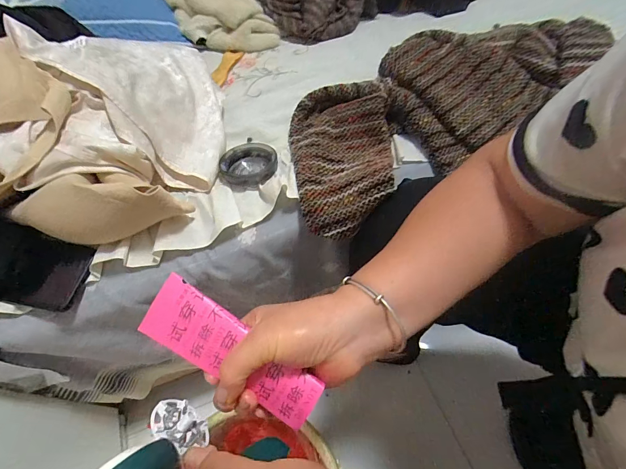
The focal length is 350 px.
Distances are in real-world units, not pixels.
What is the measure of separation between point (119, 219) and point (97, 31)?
1.476ft

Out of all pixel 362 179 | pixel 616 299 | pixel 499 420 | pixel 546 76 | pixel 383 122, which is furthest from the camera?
pixel 499 420

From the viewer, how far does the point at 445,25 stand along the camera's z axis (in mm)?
738

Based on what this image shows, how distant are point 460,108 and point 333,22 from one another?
342mm

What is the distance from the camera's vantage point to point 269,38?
66.8cm

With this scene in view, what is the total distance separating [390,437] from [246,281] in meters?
0.502

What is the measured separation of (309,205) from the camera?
1.368ft

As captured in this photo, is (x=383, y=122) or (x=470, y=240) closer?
(x=470, y=240)

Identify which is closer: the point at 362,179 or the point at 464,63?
the point at 362,179

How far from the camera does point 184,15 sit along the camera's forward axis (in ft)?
2.217

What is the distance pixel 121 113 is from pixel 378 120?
307 mm

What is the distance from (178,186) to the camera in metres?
0.448

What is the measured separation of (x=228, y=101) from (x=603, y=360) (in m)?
0.543

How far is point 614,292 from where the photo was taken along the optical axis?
0.244 m

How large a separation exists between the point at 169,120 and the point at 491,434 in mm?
790

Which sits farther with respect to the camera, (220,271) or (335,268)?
(335,268)

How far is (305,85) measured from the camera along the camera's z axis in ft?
1.935

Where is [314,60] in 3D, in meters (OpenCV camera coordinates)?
(0.003, -0.315, 0.636)

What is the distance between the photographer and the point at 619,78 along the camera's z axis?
0.218 m

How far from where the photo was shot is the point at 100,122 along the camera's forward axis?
392mm

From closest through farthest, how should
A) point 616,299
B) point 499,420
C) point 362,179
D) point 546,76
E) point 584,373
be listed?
point 616,299
point 584,373
point 362,179
point 546,76
point 499,420

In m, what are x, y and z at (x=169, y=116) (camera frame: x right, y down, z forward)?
(-0.184, -0.151, 0.451)

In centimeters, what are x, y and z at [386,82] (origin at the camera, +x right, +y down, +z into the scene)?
(10.2, -20.9, 48.3)
